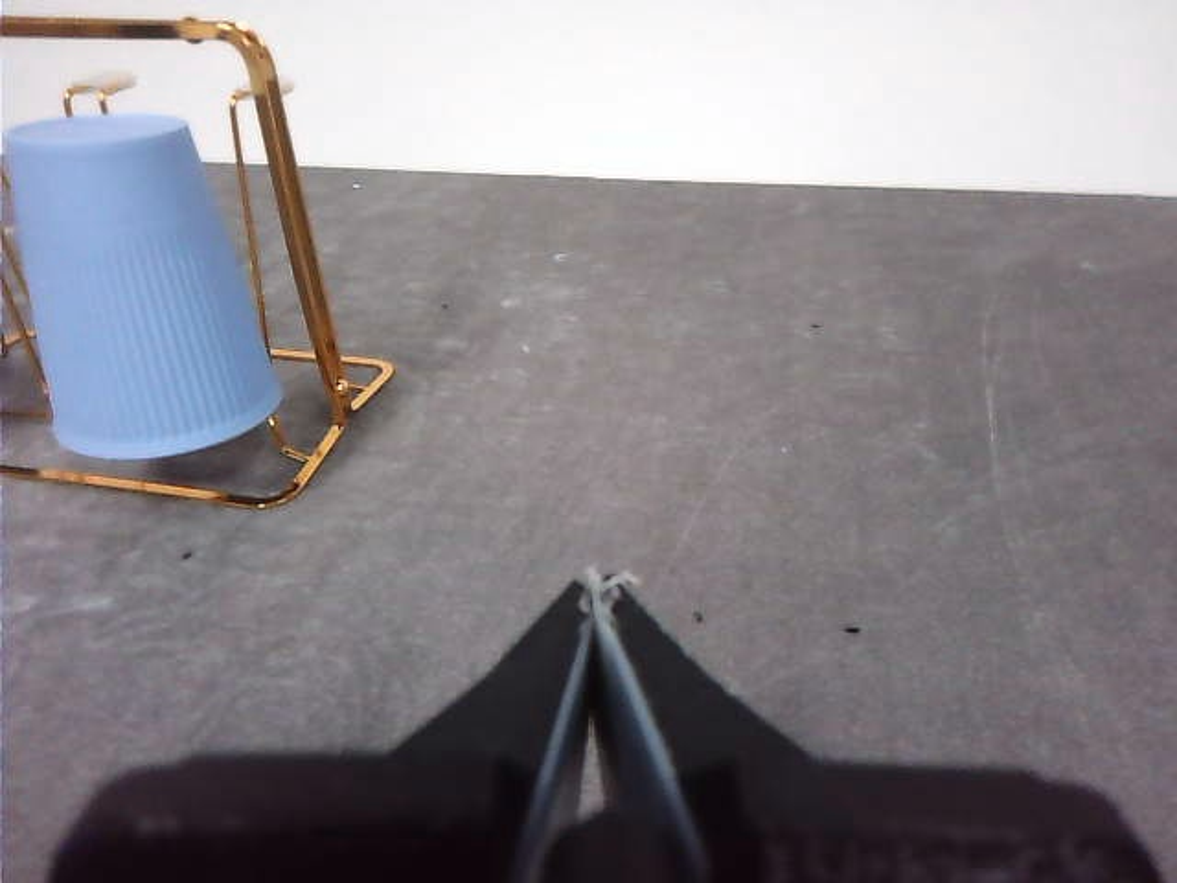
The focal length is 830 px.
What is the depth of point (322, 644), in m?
0.282
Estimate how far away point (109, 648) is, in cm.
28.1
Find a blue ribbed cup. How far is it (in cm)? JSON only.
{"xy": [149, 335], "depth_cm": 28.7}
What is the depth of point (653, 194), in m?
0.698
